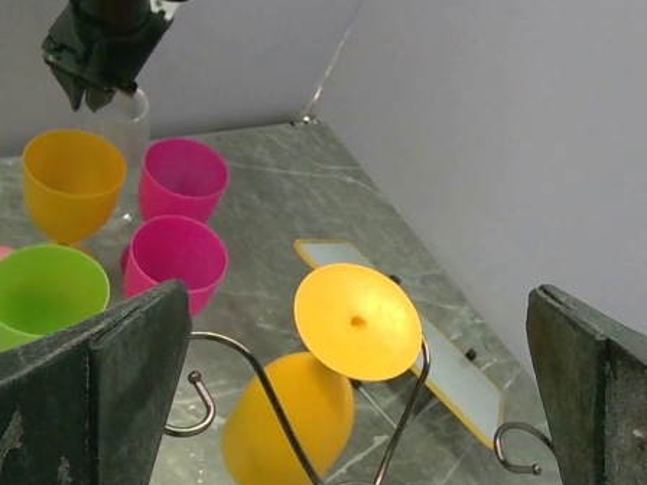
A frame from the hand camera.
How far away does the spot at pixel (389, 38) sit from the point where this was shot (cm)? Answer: About 86.3 cm.
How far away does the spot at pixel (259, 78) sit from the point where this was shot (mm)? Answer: About 894 mm.
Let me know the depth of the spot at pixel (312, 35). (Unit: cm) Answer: About 88.4 cm.
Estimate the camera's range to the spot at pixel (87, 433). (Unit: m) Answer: About 0.103 m.
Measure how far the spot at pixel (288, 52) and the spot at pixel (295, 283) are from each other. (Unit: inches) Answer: About 14.6 in.
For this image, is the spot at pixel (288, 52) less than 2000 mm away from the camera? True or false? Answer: True.
